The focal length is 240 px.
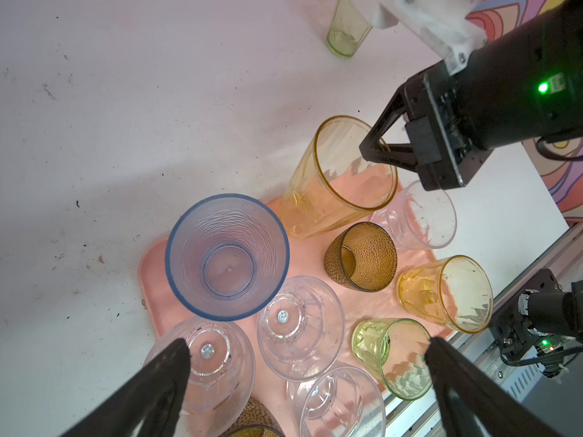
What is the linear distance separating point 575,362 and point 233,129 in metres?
0.695

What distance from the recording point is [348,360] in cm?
31.5

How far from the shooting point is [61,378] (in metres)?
0.250

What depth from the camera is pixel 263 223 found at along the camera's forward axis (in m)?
0.201

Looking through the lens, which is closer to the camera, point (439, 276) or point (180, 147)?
point (439, 276)

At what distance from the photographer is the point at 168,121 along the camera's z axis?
33.5cm

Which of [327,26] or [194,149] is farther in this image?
[327,26]

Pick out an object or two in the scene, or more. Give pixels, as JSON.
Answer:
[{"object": "blue glass", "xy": [226, 257]}]

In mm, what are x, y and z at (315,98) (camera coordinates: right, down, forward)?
(42, -190, 408)

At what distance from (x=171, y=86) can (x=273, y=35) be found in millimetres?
193

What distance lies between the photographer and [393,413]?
31.4 centimetres

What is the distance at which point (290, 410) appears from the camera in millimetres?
285

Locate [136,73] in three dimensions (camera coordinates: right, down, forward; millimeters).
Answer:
(-206, -182, 341)

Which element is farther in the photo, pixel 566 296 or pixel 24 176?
pixel 566 296

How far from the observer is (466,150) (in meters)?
0.142

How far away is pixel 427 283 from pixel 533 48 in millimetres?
247

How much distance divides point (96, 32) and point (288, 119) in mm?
272

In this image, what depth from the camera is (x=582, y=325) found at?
298mm
